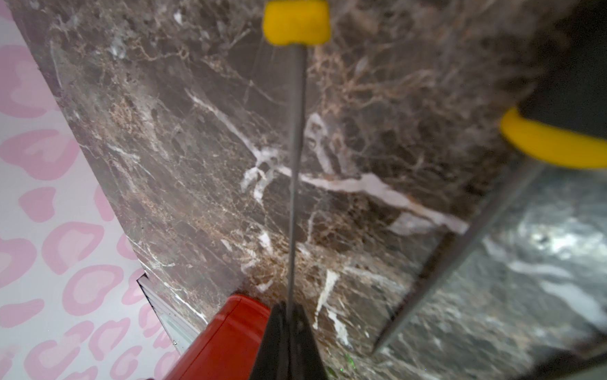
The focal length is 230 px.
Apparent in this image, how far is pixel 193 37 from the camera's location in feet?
0.280

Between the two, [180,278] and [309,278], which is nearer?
[309,278]

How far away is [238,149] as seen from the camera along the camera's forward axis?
0.337 feet

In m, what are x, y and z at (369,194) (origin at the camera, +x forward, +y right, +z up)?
(0.081, 0.022, -0.001)

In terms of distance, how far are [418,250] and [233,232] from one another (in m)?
0.100

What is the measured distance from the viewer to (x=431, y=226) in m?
0.076

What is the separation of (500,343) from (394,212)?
5.5cm

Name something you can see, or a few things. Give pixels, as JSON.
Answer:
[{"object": "file", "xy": [296, 180]}]

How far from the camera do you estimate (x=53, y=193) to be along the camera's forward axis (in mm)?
245

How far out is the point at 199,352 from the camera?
0.479 feet

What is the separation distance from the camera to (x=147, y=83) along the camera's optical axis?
11.3cm

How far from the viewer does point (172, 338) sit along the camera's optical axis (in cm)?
43.1

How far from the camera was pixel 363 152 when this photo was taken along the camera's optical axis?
75mm

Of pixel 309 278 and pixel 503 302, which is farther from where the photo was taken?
pixel 309 278

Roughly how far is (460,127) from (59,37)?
223mm

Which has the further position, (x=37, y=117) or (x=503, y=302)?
(x=37, y=117)

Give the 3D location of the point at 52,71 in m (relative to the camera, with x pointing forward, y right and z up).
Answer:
(0.164, -0.195, 0.086)

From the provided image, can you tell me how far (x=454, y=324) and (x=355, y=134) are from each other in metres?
0.075
